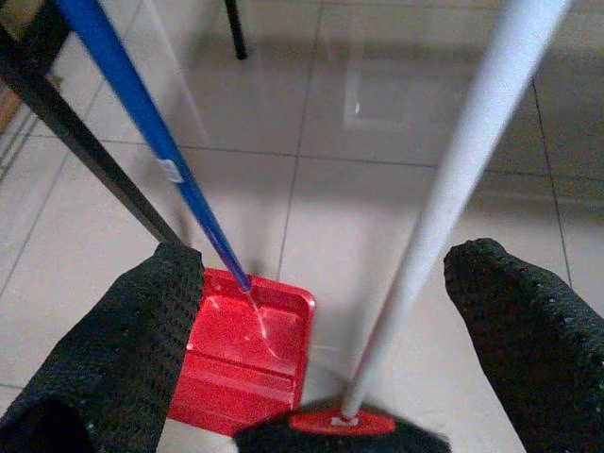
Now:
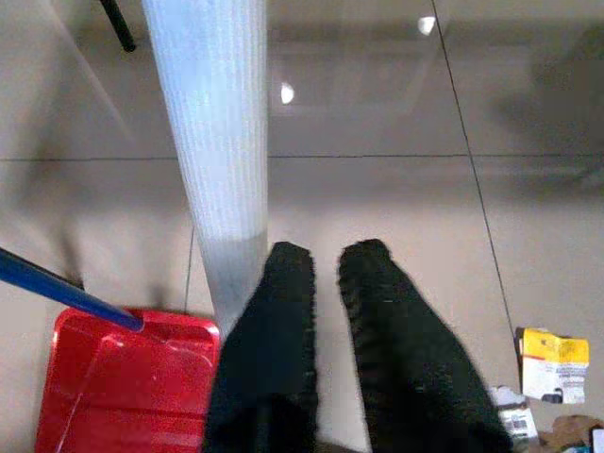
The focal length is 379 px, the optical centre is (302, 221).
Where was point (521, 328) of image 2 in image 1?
hidden
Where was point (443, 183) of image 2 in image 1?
[521, 199]
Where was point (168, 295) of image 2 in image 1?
[263, 269]
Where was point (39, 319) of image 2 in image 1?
hidden
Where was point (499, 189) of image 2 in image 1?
[578, 210]
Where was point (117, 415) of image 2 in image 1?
[213, 365]
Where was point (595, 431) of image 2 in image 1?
out of view
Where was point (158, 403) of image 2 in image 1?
[247, 360]
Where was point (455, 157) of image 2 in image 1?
[535, 176]
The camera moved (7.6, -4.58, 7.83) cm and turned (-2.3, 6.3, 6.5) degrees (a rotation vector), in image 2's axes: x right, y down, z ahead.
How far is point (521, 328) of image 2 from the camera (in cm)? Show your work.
In image 1: hidden, so can't triangulate
Depth ≈ 59.9 cm
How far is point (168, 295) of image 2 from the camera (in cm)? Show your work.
In image 1: (263, 269)
Lens distortion: small
Without the rotation = (263, 269) rotated by (2.3, -6.3, -6.5) degrees = (226, 261)
Parallax in x = 226 - 168 = 58 px
Pixels from centre = 226 - 302 = -76 px
Depth = (focal length · move right - pixels from centre · move ahead) / parallax = (379 · 7.6 - (-76) · 7.83) / 58 = (2880.4 - (-595.08)) / 58 = 3475.48 / 58 = 59.9 cm
